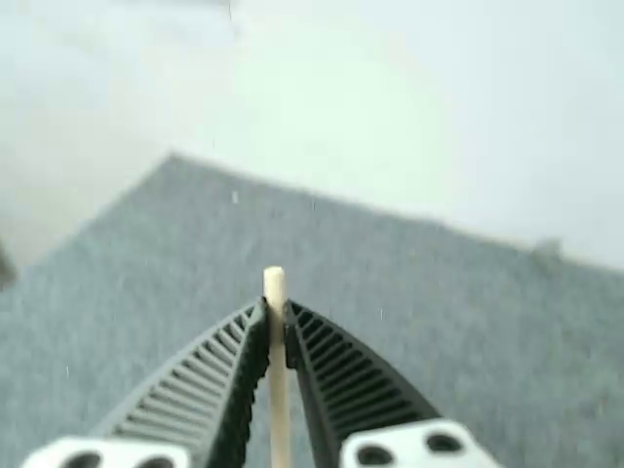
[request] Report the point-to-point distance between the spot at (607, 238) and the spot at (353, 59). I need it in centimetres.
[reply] 31 centimeters.
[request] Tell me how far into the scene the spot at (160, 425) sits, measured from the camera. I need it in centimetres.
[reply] 8 centimeters.
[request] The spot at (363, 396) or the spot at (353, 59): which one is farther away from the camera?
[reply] The spot at (353, 59).
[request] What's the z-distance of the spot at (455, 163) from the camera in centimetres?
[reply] 47 centimeters.
